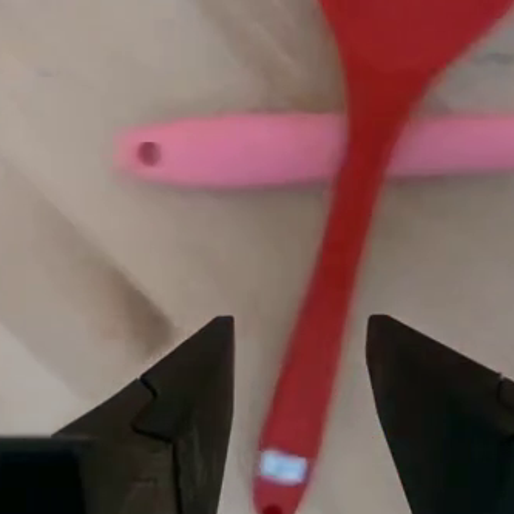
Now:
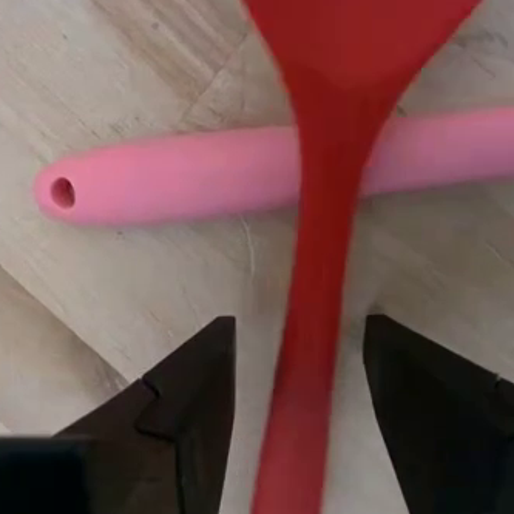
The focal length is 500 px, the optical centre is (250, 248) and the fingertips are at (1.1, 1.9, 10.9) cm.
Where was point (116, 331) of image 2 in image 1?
[172, 284]
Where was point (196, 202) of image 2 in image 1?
[267, 171]
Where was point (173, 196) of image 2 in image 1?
[249, 164]
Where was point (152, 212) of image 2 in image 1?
[228, 177]
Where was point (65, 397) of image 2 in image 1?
[112, 344]
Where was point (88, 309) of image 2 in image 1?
[148, 264]
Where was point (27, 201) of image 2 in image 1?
[104, 161]
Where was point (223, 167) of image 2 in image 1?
[286, 144]
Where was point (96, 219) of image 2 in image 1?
[174, 180]
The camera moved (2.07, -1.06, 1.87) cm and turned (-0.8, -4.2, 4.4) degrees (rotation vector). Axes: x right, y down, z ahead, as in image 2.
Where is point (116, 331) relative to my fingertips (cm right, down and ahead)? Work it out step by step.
Match in image 1: (172, 284)
Lens distortion: small
Without the rotation = (172, 284) rotated by (0.8, 4.2, -4.4) degrees = (212, 281)
Parallax in x = 212 - 116 = 96 px
Pixels from centre = 212 - 250 = -38 px
Depth = (focal length × move right - pixels from centre × move ahead) / parallax = (500 × 2.07 - (-38) × 1.87) / 96 = (1035 - (-71.06)) / 96 = 1106.06 / 96 = 11.5 cm
Right of the camera = (x - centre x) × depth / focal length = (116 - 250) × 11.5 / 500 = -3.1 cm
Down from the camera = (y - centre y) × depth / focal length = (331 - 248) × 11.5 / 500 = 1.9 cm
Offset = (right, down, depth) - fingertips = (-3.1, 1.9, 11.5) - (1.1, 1.9, 10.9) = (-4.2, 0.0, 0.6) cm
If I closed now, would that point be between the fingertips? maybe
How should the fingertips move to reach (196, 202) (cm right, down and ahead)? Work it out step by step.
Match in image 1: (267, 171)
Lens distortion: small
Without the rotation = (267, 171) rotated by (0.8, 4.2, -4.4) degrees = (298, 161)
Parallax in x = 298 - 196 = 102 px
Pixels from centre = 298 - 250 = 48 px
Depth = (focal length × move right - pixels from centre × move ahead) / parallax = (500 × 2.07 - 48 × 1.87) / 102 = (1035 - 89.76) / 102 = 945.24 / 102 = 9.3 cm
Right of the camera = (x - centre x) × depth / focal length = (196 - 250) × 9.3 / 500 = -1.0 cm
Down from the camera = (y - centre y) × depth / focal length = (202 - 248) × 9.3 / 500 = -0.9 cm
Offset = (right, down, depth) - fingertips = (-1.0, -0.9, 9.3) - (1.1, 1.9, 10.9) = (-2.1, -2.8, -1.6) cm
If I closed now, would that point be between the fingertips? no
